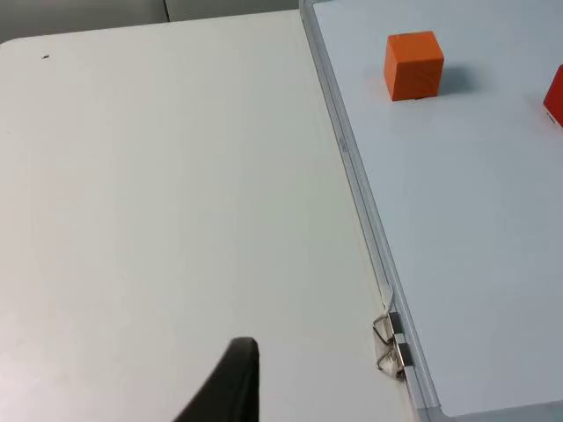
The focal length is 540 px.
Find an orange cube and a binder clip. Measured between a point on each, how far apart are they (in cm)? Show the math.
Orange cube: at (413, 65), depth ≈ 55.6 cm
Binder clip: at (390, 345), depth ≈ 41.8 cm
Difference in the image plane ≈ 26.0 cm
Depth difference = 55.6 - 41.8 = 13.8 cm
Straight-line distance = √(difference in the image plane² + depth difference²) = √(26.0² + 13.8²) = 29.4 cm
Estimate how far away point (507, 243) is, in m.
0.47
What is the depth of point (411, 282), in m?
0.45
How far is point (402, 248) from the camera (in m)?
0.47
